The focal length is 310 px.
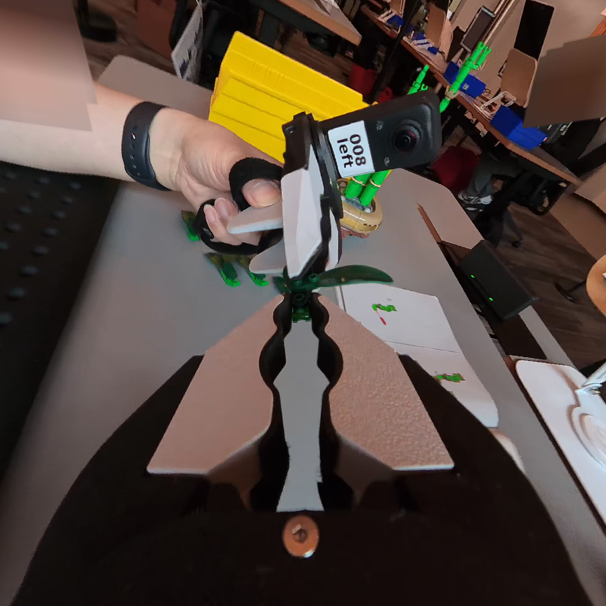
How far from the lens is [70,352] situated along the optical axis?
222 millimetres

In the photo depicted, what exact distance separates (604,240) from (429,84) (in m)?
4.21

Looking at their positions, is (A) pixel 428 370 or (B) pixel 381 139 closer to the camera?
(B) pixel 381 139

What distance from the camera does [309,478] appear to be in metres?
0.23

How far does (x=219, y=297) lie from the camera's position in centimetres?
30.6

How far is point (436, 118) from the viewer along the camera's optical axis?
0.722 ft

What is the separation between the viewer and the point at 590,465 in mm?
351

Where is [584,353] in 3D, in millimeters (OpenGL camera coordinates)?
(2012, -369, -2156)

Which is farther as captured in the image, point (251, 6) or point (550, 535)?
point (251, 6)

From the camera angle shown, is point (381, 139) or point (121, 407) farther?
point (381, 139)

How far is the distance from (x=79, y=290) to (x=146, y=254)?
70 mm

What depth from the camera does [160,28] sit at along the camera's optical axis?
2.36m

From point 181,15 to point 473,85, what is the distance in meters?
2.15

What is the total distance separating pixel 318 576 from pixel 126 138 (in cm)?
31.0

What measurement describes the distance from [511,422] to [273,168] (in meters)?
0.38

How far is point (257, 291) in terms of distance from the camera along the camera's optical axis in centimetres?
33.1

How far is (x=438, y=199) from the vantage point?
2.445ft

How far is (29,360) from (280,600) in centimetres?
22.7

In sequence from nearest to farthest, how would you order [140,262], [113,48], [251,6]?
1. [140,262]
2. [251,6]
3. [113,48]

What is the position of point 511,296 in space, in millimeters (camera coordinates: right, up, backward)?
(329, 8, -483)

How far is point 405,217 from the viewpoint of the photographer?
60.6 centimetres

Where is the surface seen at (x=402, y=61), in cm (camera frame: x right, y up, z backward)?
(104.5, 250.5, -338.2)

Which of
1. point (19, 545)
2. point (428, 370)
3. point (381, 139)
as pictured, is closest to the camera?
point (19, 545)
